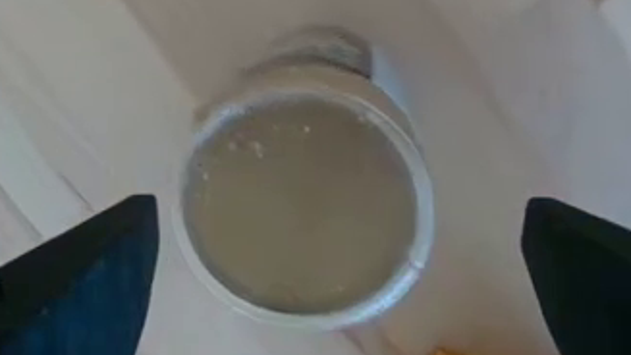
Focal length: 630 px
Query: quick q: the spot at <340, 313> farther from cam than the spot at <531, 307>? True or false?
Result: False
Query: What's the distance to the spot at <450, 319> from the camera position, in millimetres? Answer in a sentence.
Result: From the lens, the spot at <450, 319> is about 271 millimeters away.
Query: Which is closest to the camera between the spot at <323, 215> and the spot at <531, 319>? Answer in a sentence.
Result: Depth-wise, of the spot at <323, 215> and the spot at <531, 319>, the nearer is the spot at <323, 215>.
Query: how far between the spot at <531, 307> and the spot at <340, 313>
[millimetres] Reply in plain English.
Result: Straight-line distance, the spot at <531, 307> to the spot at <340, 313>: 150 millimeters.
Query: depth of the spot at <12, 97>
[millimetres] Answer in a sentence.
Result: In this image, the depth of the spot at <12, 97> is roughly 248 millimeters.
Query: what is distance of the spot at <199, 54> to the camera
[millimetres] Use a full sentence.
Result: The distance between the camera and the spot at <199, 54> comes out to 238 millimeters.
